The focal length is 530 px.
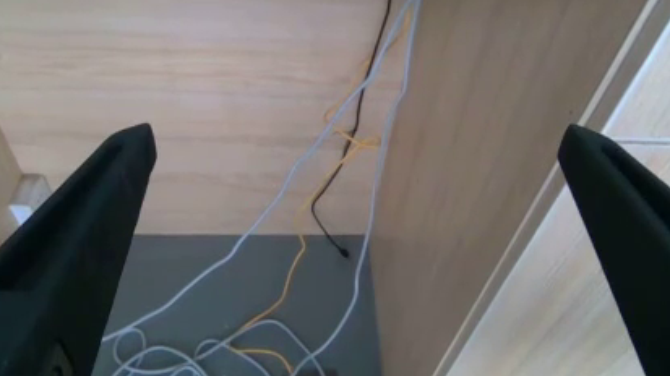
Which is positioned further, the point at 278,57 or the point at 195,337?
the point at 195,337

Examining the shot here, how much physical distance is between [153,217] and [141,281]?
13.9 centimetres

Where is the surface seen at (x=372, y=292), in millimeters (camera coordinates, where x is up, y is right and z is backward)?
(-224, 82, -1193)

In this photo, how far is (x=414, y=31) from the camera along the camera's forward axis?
2.762ft

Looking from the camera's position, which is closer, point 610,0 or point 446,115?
point 610,0

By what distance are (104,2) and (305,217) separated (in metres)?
0.613

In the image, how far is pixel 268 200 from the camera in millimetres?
1177

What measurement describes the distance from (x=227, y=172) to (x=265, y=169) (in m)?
0.077

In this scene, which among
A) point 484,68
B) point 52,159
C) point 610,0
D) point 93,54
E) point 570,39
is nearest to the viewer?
point 610,0

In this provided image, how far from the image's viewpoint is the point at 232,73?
93.0 centimetres

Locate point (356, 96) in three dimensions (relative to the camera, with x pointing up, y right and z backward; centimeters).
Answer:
(16.4, 3.9, -97.0)

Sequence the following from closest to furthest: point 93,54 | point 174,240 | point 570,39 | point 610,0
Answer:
1. point 610,0
2. point 570,39
3. point 93,54
4. point 174,240

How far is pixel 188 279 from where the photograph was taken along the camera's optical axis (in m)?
1.183

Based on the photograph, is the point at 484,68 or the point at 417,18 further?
the point at 417,18

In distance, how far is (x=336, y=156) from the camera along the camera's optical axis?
108.7cm

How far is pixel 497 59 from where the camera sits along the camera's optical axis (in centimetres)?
55.5

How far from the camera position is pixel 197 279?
3.868ft

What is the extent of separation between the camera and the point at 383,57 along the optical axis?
2.965 feet

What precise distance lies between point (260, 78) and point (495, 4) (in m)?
0.479

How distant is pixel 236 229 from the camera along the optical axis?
4.090ft

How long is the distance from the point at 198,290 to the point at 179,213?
0.174m

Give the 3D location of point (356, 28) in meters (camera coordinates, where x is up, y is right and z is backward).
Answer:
(0.257, 0.035, -0.869)

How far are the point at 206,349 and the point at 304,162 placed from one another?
0.417 metres
